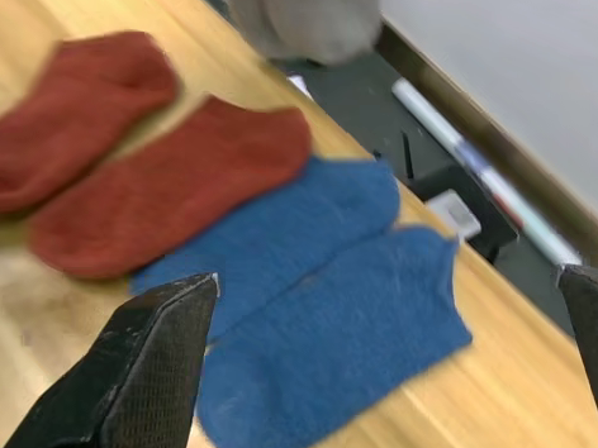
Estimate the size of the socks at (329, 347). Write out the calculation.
Real span: about 16.3 cm
Edges: (204, 430), (452, 267)
Span in pixels = sqrt((452 - 204)^2 + (430 - 267)^2) = 297 px
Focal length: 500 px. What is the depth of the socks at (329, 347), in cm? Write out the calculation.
Depth = focal length * real span / span in pixels = 500 * 16.3 / 297 = 27.4 cm
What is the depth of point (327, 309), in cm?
27.9
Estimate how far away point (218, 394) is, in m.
0.25
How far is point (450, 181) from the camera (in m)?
1.09
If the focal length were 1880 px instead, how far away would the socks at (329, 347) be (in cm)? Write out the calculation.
Depth = focal length * real span / span in pixels = 1880 * 16.3 / 297 = 103.2 cm
